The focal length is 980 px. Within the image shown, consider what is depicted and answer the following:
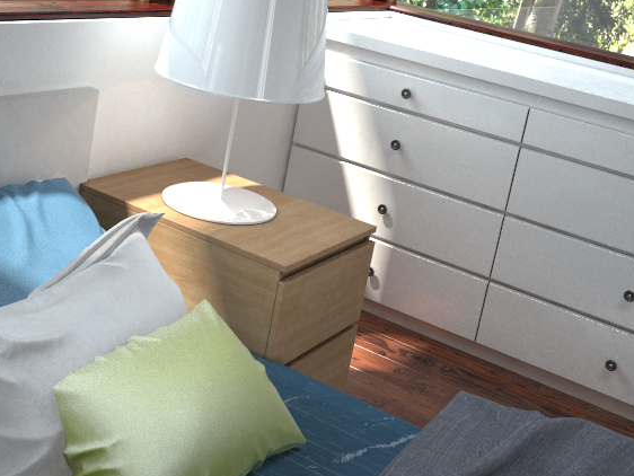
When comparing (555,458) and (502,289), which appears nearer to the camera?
(555,458)

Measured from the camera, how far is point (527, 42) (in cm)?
338

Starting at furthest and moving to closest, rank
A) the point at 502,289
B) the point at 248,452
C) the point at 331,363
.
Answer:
the point at 502,289
the point at 331,363
the point at 248,452

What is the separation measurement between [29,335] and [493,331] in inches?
69.6

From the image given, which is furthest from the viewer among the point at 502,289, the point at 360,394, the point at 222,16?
the point at 502,289

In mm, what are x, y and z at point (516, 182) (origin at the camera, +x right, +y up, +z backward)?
(579, 164, -2877)

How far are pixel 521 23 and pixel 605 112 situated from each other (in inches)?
35.1

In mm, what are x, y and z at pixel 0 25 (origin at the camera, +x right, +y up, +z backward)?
(-663, 443, -2014)

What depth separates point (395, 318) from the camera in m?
3.21

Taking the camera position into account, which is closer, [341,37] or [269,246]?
[269,246]

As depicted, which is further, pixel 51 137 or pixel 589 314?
pixel 589 314

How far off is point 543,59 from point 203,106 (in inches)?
47.4

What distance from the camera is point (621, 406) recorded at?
290cm

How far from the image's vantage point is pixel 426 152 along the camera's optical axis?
9.84 feet

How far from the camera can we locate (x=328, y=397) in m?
2.06

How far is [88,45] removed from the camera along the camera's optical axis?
2263 mm

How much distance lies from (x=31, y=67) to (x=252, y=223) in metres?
0.61

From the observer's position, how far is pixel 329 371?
97.7 inches

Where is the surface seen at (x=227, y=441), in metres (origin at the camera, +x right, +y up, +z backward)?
(-0.14, -0.32, -1.62)

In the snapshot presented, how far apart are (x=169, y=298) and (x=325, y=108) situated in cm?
144

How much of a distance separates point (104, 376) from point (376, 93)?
1701mm

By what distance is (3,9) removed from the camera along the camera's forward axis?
81.7 inches

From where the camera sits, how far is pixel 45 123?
7.15ft
